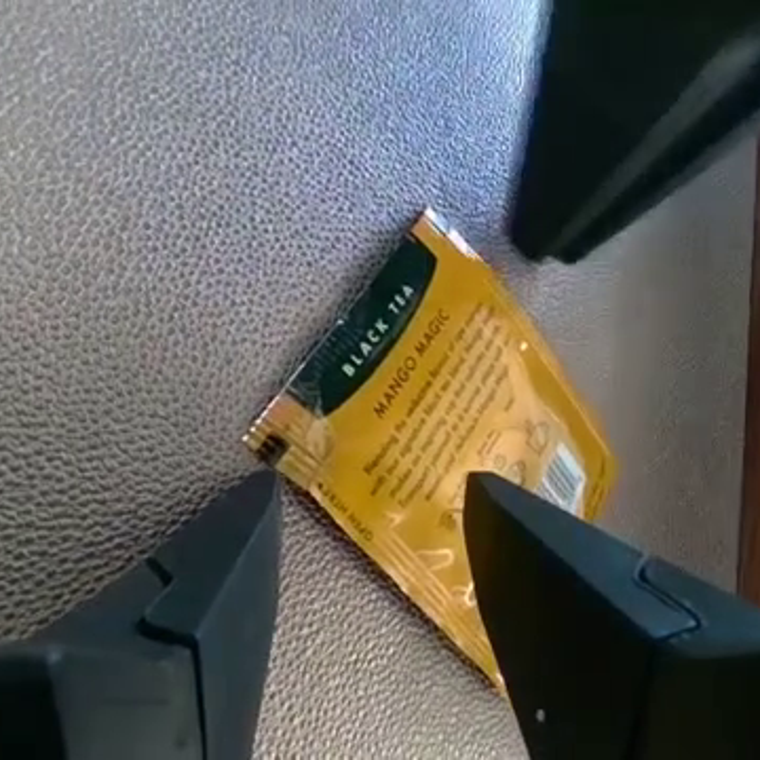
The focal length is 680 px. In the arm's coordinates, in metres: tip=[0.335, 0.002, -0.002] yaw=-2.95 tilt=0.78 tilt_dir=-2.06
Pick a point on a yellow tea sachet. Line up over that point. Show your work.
Yellow tea sachet: at (425, 400)
Spot straight below the gripper: (360, 498)
Gap right in the picture ≈ 0.014 m
Gap up in the picture ≈ 0.019 m
Picture right, in the arm's axes = (cos(yaw), sin(yaw)) = (cos(-2.95), sin(-2.95)) = (-0.982, -0.190)
Picture up, in the arm's axes = (-sin(yaw), cos(yaw)) = (0.190, -0.982)
Move = gap right × picture right + gap up × picture up = 0.014 × (-0.982, -0.190) + 0.019 × (0.190, -0.982) = (-0.010, -0.021) m
Goal = tip + move = (0.335, 0.002) + (-0.010, -0.021) = (0.325, -0.019) m
Distance to move = √((-0.010)² + (-0.021)²) = 0.023 m
Lined up before moving (within 0.02 m)? 0.023 ≥ 0.02, so no
